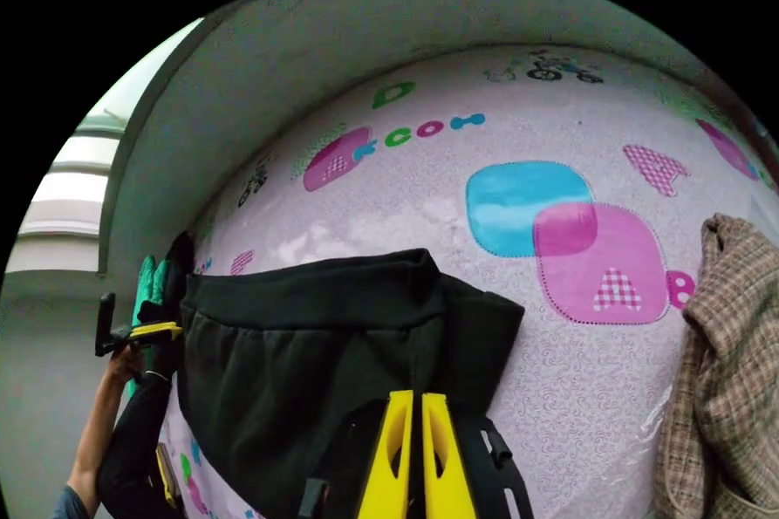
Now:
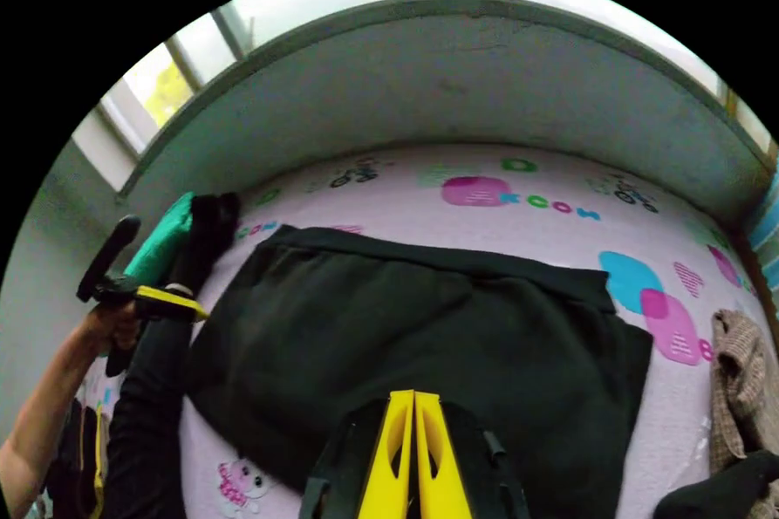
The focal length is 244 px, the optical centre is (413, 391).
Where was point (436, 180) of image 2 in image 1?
[305, 163]
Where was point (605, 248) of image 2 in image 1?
[486, 162]
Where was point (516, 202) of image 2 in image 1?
[372, 152]
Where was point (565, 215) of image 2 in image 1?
[431, 139]
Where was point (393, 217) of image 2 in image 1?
[271, 230]
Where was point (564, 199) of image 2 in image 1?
[438, 114]
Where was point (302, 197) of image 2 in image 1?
[223, 224]
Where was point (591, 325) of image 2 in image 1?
[396, 322]
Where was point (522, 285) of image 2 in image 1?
[317, 301]
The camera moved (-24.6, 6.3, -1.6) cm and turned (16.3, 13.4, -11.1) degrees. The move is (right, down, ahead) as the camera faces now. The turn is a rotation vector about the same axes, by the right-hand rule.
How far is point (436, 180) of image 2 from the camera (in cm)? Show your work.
In image 1: (305, 163)
Lens distortion: too large to triangulate
Depth ≈ 38.3 cm
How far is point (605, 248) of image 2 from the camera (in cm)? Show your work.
In image 1: (486, 162)
Lens distortion: too large to triangulate
Depth ≈ 28.2 cm
